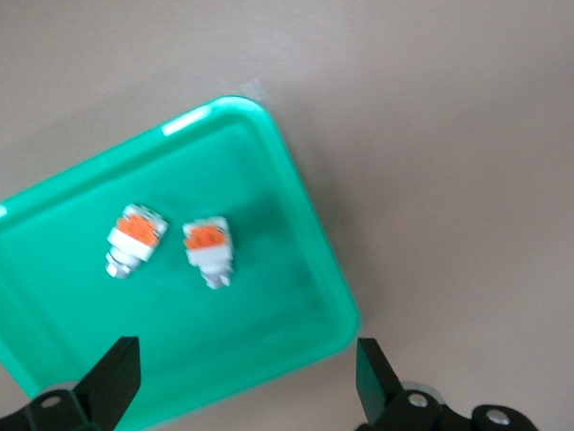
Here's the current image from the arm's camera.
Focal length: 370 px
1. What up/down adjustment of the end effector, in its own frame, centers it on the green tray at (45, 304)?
down by 52mm
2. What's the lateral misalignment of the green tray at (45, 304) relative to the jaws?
left by 215mm
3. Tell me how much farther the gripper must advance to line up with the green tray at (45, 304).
approx. 193mm
